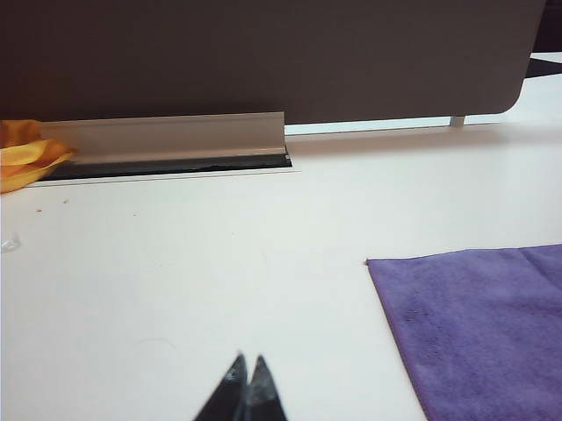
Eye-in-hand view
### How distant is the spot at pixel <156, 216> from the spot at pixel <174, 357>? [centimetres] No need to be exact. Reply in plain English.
I'd say 21 centimetres.

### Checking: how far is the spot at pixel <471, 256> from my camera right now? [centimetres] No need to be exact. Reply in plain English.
Close to 38 centimetres.

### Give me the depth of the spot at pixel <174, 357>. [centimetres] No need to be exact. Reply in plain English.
That's 28 centimetres.

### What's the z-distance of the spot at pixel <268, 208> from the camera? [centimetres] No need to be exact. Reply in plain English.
Its depth is about 47 centimetres.

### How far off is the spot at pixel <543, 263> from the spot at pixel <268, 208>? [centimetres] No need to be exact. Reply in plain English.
Close to 28 centimetres.

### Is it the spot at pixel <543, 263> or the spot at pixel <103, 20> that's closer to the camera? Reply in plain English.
That's the spot at pixel <543, 263>.

